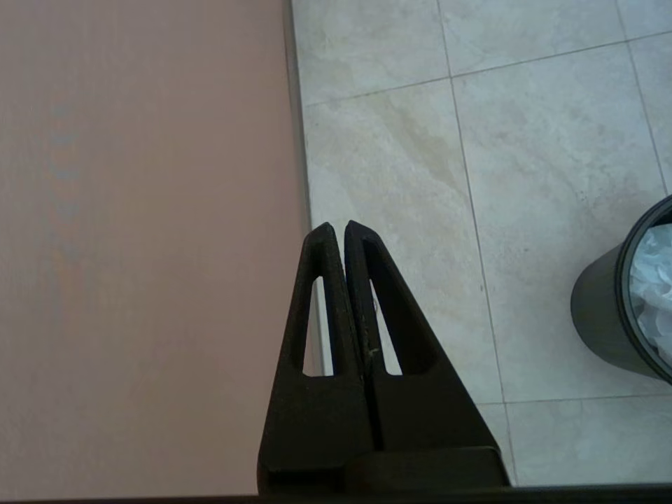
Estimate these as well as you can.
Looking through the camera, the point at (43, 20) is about 27.4 cm away.
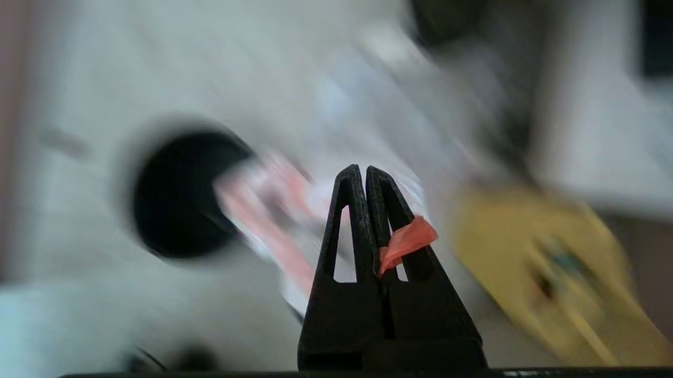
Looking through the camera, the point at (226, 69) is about 92.4 cm away.
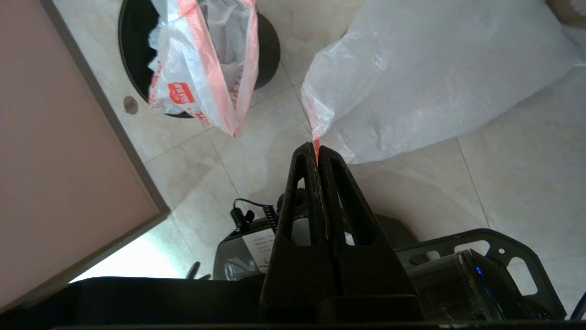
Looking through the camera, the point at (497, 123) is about 62.4 cm away.
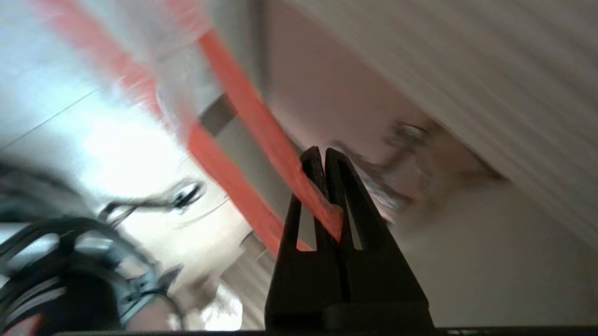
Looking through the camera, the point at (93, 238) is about 30.6 cm away.
